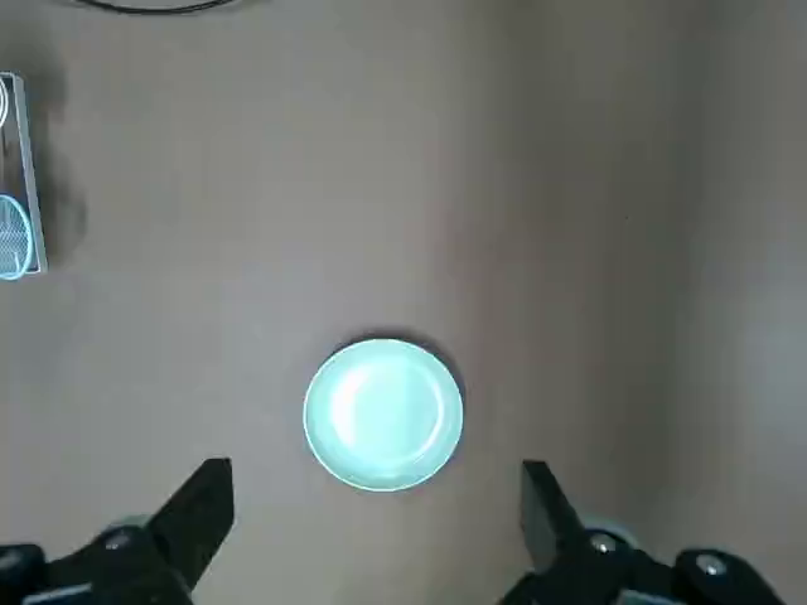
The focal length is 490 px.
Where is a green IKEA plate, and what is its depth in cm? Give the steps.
Position in the image: (382, 412)
Edges: (304, 415), (462, 415)
Span in pixels = 462 - 304 = 158 px
Physical span ≈ 19.9 cm
Distance = focal length · physical span / span in pixels = 490 · 19.9 / 158 = 61.7 cm
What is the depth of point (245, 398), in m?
0.631
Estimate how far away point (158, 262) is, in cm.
60.6
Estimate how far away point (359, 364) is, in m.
0.624
